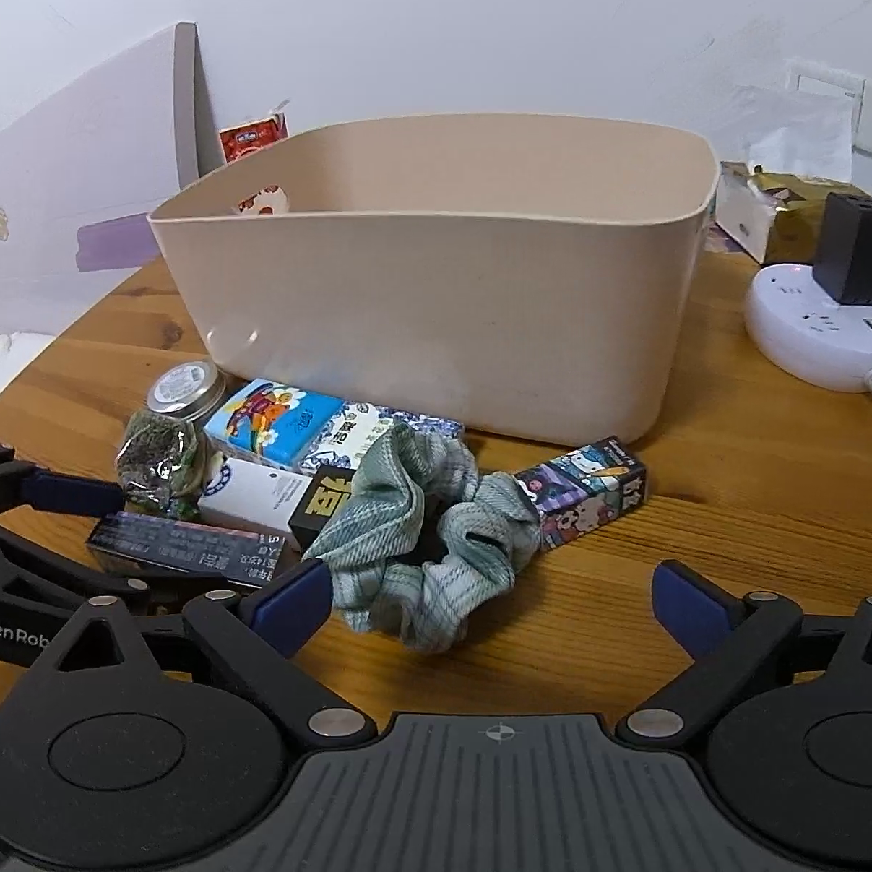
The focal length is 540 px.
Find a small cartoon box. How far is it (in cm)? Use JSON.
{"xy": [582, 488], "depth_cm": 20.4}
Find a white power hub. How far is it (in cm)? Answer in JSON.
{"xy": [823, 342], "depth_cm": 26.2}
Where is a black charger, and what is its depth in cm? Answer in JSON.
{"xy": [859, 231], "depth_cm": 25.2}
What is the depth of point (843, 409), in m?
0.26
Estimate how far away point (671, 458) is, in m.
0.24
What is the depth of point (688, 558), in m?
0.20
